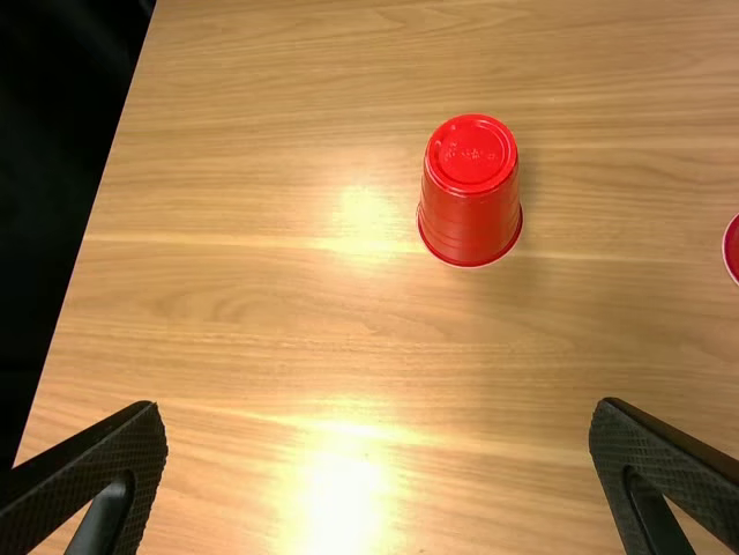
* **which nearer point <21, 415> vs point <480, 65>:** Point <480, 65>
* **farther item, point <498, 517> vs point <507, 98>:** Point <507, 98>
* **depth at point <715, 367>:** 34.4 centimetres
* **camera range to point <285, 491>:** 37.5 centimetres
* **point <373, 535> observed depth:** 35.4 centimetres
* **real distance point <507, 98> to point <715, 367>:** 29.2 centimetres
